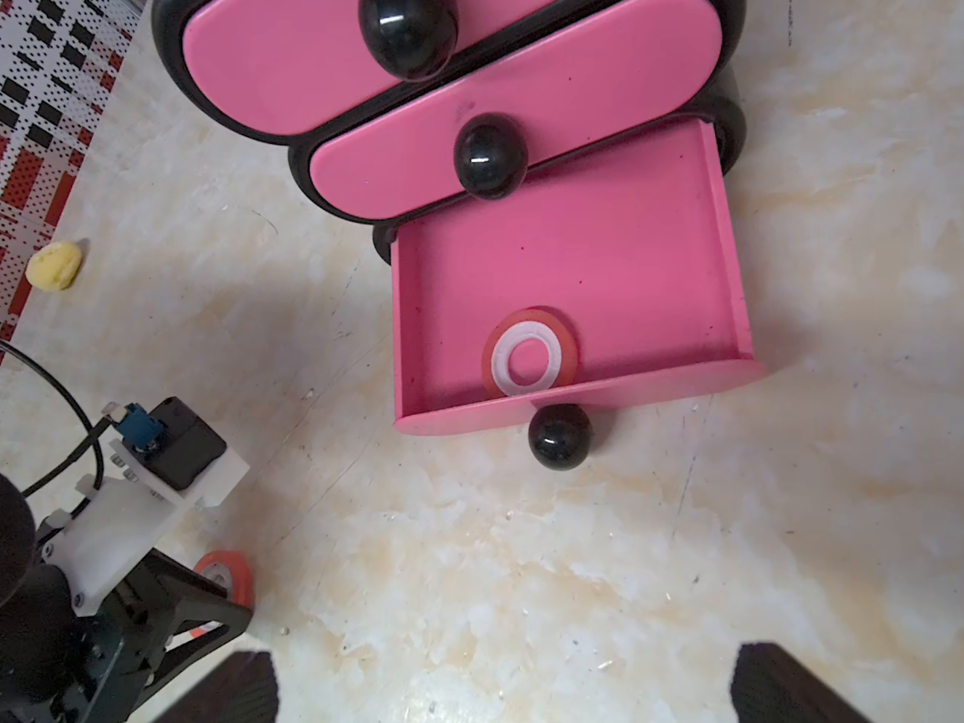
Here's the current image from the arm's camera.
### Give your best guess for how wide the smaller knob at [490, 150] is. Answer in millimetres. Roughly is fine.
29 mm or so.

